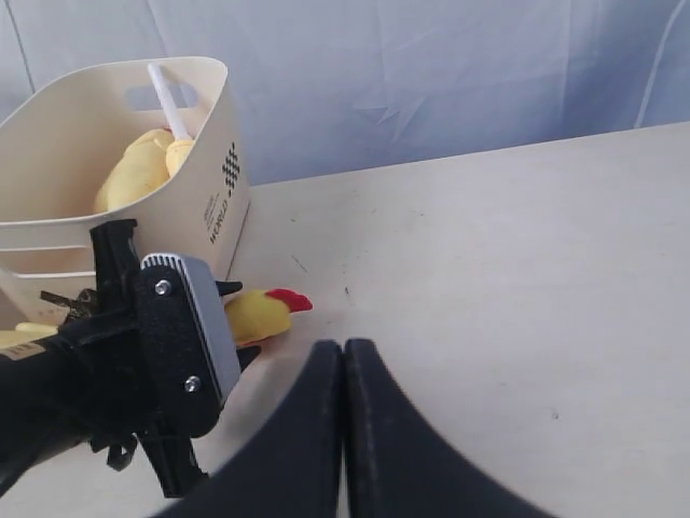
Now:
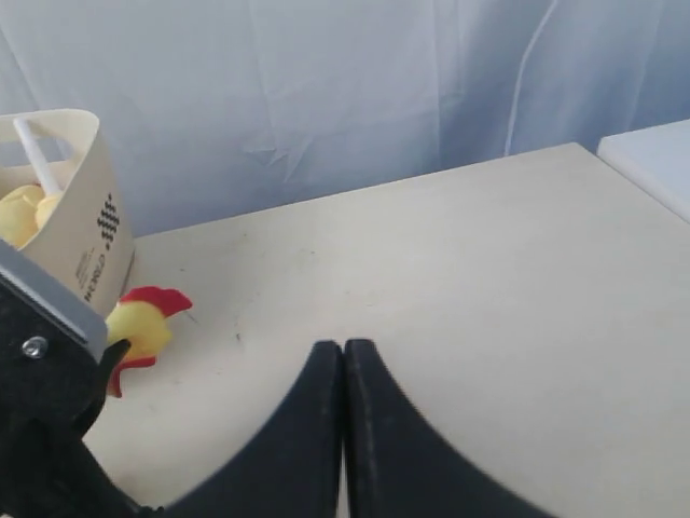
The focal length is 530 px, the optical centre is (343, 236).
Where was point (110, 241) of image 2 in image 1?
[232, 188]
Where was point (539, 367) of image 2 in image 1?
[664, 357]
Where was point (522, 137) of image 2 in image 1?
[658, 108]
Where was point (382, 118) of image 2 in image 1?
[502, 79]
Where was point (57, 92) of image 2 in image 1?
[186, 40]
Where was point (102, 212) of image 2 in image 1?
[227, 159]
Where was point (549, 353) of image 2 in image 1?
[676, 344]
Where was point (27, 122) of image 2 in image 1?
[160, 68]
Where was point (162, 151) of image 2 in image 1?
[277, 103]
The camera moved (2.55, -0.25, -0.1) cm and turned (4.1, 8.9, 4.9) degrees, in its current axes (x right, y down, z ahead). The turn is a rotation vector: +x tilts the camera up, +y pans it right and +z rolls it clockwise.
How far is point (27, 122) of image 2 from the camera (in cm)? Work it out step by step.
Match in image 1: (160, 68)
Lens distortion: small
Corrected for the turn = (160, 68) rotated by (-4.1, -8.9, -4.9) degrees = (53, 119)
Disparity in x = 53 - 27 = 26 px
Pixels from centre = 53 - 343 = -290 px
Depth = (focal length * move right - pixels from centre * move ahead) / disparity = (530 * 2.55 - (-290) * (-0.1)) / 26 = (1351.5 - 29) / 26 = 1322.5 / 26 = 50.9 cm
